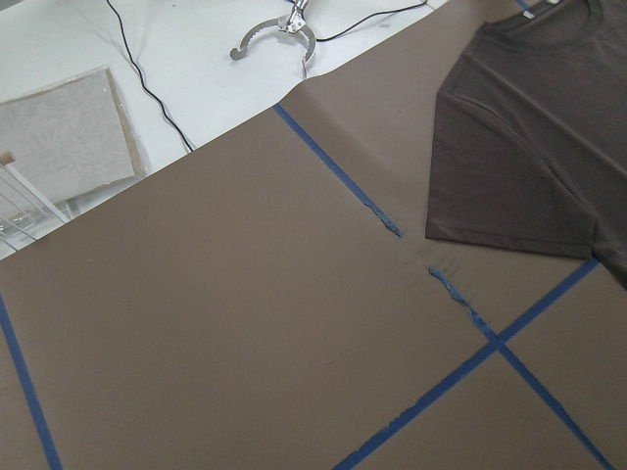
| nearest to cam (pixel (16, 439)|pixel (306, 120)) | Pixel (16, 439) |
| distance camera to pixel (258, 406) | 37 cm |
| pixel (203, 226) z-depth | 44 cm |
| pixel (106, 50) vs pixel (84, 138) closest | Pixel (84, 138) |
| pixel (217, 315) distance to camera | 40 cm |
